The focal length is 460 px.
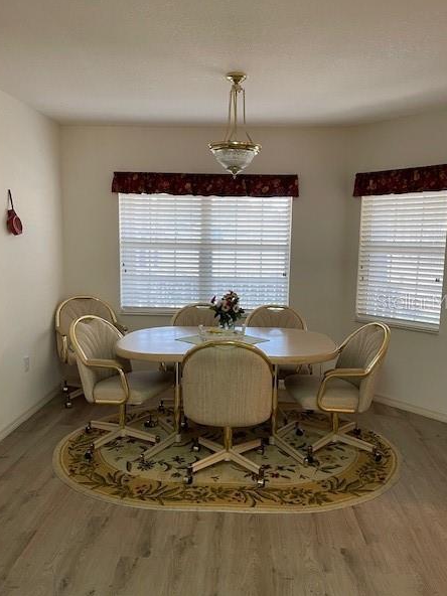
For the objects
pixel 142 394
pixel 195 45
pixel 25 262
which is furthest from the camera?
pixel 25 262

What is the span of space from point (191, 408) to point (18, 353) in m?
1.76

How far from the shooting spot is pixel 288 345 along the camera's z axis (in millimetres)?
3221

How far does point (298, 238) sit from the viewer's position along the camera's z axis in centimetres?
454

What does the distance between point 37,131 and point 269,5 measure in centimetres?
270

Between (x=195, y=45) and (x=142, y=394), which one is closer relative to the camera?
(x=195, y=45)

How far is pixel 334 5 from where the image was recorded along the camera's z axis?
2037 mm

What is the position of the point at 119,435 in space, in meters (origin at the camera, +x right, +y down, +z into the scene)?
(-0.76, 1.00, 3.33)

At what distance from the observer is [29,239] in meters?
3.90

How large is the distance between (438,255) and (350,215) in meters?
0.92

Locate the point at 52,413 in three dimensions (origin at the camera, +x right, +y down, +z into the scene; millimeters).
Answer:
(-1479, 1000, 3994)

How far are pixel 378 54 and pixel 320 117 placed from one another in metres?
1.42

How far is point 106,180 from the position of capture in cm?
454

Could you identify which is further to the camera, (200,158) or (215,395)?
(200,158)

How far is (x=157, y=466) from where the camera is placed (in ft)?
9.94

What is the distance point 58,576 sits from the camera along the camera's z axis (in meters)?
2.04

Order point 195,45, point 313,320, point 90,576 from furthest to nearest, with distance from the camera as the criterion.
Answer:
1. point 313,320
2. point 195,45
3. point 90,576

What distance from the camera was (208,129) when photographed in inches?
176

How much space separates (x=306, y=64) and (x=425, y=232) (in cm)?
190

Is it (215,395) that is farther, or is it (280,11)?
(215,395)

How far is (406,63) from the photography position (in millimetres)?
2716

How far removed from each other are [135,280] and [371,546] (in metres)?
3.26

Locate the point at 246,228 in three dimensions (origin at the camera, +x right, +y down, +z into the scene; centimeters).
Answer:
(23, -70, 460)
